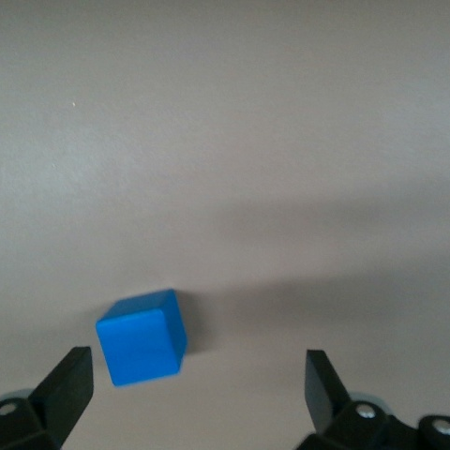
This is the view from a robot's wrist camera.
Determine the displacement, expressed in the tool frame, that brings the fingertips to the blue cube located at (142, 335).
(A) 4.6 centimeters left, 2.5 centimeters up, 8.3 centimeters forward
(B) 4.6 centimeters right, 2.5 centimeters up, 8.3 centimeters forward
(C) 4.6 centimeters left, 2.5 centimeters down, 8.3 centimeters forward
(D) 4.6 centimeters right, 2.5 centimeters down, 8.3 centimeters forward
(C)
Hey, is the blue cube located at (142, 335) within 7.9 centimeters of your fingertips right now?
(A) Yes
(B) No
(B)
